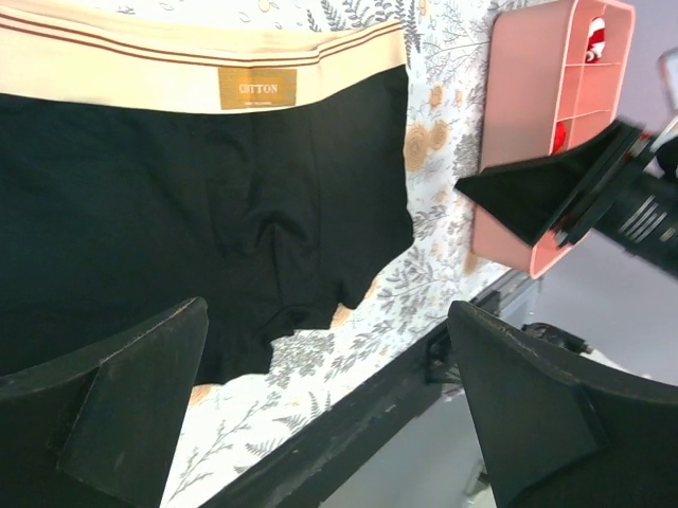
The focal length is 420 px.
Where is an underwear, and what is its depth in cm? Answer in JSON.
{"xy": [182, 161], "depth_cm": 23.4}
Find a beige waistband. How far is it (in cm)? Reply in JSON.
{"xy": [65, 52], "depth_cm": 19.0}
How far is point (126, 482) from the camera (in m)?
0.092
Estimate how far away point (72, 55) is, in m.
0.192
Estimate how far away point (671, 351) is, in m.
0.690
